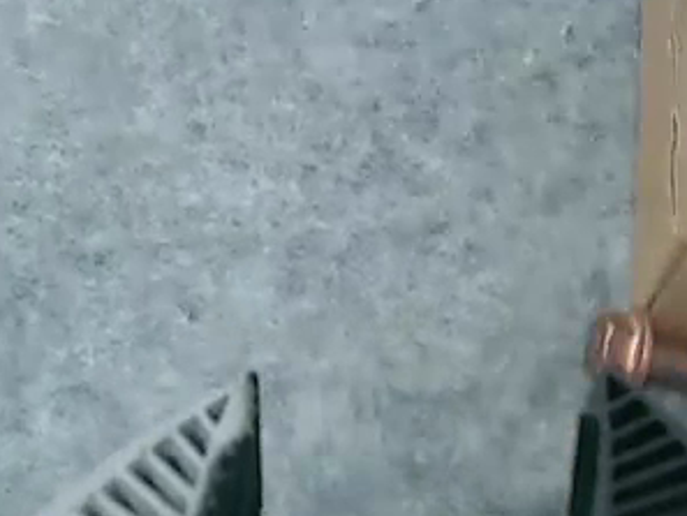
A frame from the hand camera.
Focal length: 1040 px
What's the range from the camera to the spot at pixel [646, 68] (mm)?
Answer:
Its depth is about 269 mm.
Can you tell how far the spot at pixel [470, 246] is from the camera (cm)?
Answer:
It's about 24.0 cm away.
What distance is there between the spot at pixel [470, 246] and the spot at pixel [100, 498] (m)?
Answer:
I get 0.152 m.
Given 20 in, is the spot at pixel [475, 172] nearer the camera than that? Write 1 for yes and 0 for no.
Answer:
1
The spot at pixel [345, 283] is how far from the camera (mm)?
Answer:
Looks like 231 mm.
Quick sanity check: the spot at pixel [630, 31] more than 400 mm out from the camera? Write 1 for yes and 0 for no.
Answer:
0
